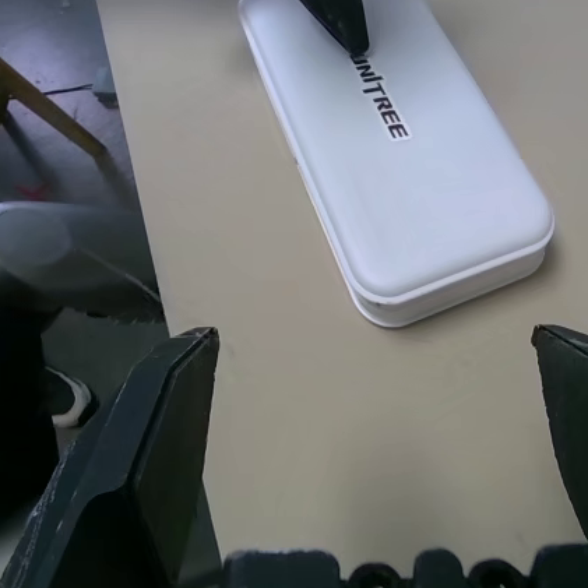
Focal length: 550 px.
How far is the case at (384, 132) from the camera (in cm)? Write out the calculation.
Physical size ≈ 8.8 cm
Opposite edges: (299, 168), (481, 92)
Size in pixels = √((481 - 299)² + (168 - 92)²) = 197 px
Depth = focal length · physical size / size in pixels = 550 · 8.8 / 197 = 24.6 cm
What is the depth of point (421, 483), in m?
0.210
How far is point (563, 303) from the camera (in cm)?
22.7
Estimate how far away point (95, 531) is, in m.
0.074
